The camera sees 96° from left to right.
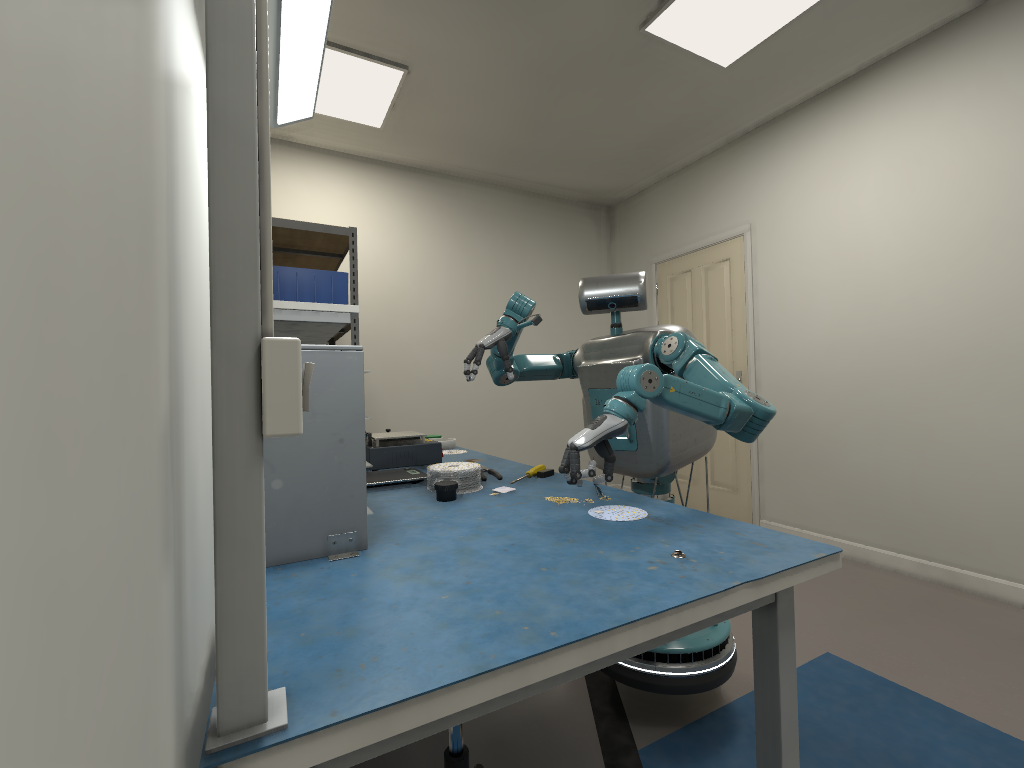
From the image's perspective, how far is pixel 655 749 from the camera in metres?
1.25

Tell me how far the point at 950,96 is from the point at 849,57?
1.673ft

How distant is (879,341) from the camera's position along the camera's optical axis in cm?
241.8

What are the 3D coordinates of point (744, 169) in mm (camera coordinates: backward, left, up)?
(-3079, -1558, 1437)

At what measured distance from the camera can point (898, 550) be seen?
7.741ft

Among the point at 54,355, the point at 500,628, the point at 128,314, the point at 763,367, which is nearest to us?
the point at 54,355

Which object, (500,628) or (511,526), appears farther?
(511,526)

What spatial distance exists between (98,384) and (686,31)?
2.74 metres

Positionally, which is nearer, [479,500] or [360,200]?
[479,500]

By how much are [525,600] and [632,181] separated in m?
3.87

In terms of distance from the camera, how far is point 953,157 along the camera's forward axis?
2.15 metres

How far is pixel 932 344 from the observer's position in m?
2.23

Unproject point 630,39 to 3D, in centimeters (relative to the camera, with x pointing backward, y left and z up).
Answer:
(-221.2, -57.0, 165.8)

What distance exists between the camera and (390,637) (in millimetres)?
431

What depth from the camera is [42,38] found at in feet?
0.41

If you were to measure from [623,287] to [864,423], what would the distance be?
201.0 centimetres

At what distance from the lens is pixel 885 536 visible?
7.901 feet

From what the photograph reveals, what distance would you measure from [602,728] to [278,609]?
1.24 meters

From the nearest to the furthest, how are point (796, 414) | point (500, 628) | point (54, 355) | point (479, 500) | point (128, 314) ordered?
1. point (54, 355)
2. point (128, 314)
3. point (500, 628)
4. point (479, 500)
5. point (796, 414)

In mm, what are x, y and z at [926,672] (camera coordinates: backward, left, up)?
(-1552, -1400, -974)

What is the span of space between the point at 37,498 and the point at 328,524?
0.57m

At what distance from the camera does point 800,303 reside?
277.1 cm

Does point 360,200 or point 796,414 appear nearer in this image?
point 796,414
